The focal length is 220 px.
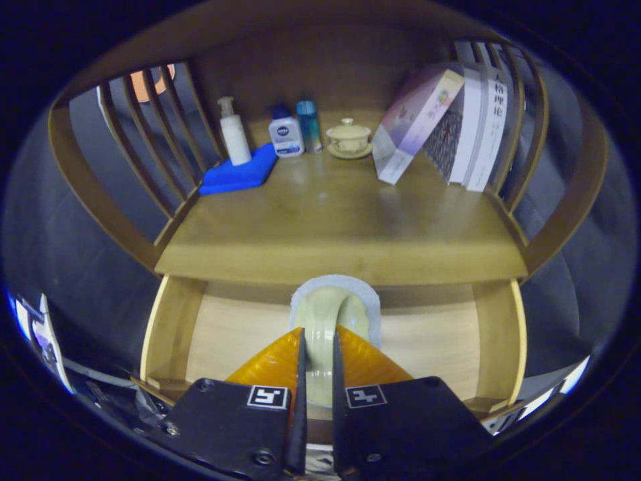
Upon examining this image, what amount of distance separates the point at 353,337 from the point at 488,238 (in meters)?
0.240

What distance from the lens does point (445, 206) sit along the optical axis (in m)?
0.269

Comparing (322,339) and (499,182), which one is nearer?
(322,339)

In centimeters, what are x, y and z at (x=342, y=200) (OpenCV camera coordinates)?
(3.1, -6.7, 30.3)

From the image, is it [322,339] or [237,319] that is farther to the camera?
[237,319]

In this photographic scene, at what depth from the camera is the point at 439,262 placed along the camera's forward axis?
21.2cm

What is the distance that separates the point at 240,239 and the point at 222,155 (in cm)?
30.7

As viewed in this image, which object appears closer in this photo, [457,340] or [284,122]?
[457,340]

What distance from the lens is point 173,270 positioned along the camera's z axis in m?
0.252

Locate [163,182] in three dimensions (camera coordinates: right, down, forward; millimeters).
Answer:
(-267, -114, 280)

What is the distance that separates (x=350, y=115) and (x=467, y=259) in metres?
0.366

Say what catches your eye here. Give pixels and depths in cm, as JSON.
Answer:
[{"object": "white pump bottle", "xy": [234, 131], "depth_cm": 35.7}, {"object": "small white bottle", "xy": [286, 135], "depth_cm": 37.2}, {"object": "blue can", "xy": [309, 125], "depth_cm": 36.2}, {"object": "lidded cup", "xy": [348, 137], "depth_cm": 33.2}, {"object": "open drawer", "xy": [222, 334], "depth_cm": 30.2}, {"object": "wooden bench", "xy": [329, 226], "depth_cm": 27.0}]

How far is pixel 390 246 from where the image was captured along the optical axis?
0.236 m

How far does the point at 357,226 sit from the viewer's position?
26.4 cm

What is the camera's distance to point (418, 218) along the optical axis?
0.851 feet

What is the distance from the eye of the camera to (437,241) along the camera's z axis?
0.231 m

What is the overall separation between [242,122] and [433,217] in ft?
1.427

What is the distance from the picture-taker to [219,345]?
0.949 ft
